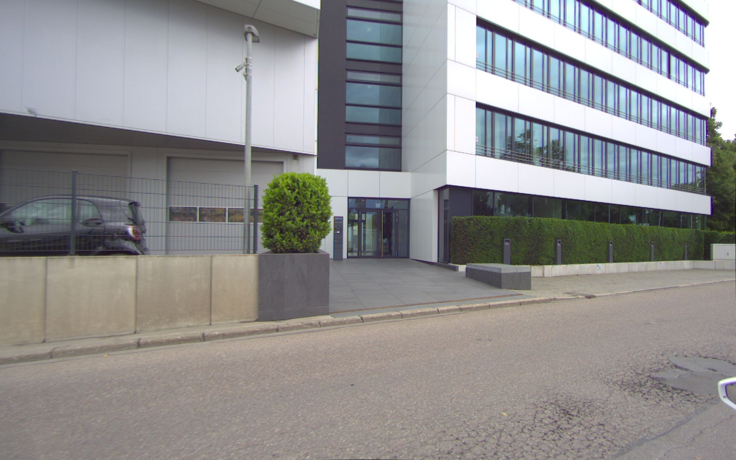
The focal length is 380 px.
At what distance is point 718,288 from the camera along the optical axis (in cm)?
1211

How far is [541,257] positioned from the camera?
50.0 ft

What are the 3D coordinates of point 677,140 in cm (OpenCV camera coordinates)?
(2135, -620, 2632)

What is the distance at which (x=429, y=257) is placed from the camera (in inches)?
661

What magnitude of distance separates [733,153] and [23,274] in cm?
6610

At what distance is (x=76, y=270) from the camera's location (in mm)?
5029

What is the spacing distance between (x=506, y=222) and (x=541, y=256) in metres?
2.08

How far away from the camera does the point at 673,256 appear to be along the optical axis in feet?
69.9

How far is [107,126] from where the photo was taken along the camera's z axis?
42.6ft

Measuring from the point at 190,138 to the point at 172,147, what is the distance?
67 cm

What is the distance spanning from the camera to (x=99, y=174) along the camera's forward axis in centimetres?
1306

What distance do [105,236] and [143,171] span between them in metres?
8.27

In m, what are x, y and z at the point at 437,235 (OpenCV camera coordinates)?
(2.93, 0.10, 16.70)

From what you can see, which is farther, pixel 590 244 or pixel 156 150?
pixel 590 244

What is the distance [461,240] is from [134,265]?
1157 centimetres

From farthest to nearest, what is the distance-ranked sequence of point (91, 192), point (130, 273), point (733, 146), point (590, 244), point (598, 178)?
point (733, 146), point (598, 178), point (590, 244), point (91, 192), point (130, 273)

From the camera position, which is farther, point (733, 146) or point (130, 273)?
point (733, 146)

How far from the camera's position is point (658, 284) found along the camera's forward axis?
12.6 m

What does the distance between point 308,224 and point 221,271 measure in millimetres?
1684

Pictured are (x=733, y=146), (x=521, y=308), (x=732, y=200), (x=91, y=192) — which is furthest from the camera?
(x=733, y=146)

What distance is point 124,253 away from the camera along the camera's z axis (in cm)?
527

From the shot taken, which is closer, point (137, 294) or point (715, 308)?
point (137, 294)

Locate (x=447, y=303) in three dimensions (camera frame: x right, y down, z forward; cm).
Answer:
(158, 141, 782)
